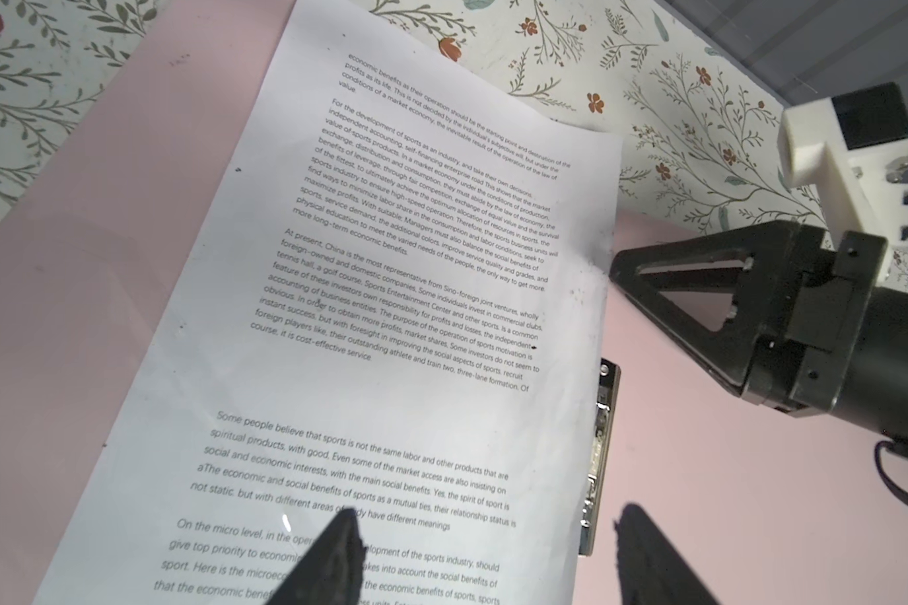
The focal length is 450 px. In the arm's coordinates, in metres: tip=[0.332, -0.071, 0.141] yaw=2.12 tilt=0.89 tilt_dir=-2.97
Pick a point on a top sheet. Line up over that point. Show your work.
Top sheet: pixel (370, 366)
Spot straight below the gripper: (366, 488)
Gap right in the picture ≈ -0.003 m
Gap up in the picture ≈ 0.051 m
Picture right, in the arm's axes = (cos(yaw), sin(yaw)) = (cos(2.12), sin(2.12)) = (-0.522, 0.853)
Picture up, in the arm's axes = (-sin(yaw), cos(yaw)) = (-0.853, -0.522)
Move = gap right × picture right + gap up × picture up = -0.003 × (-0.522, 0.853) + 0.051 × (-0.853, -0.522) = (-0.042, -0.029) m
Goal = tip + move = (0.332, -0.071) + (-0.042, -0.029) = (0.290, -0.100) m
Length of the move = √((-0.042)² + (-0.029)²) = 0.051 m
Already lined up (within 0.02 m)? 0.051 ≥ 0.02, so no
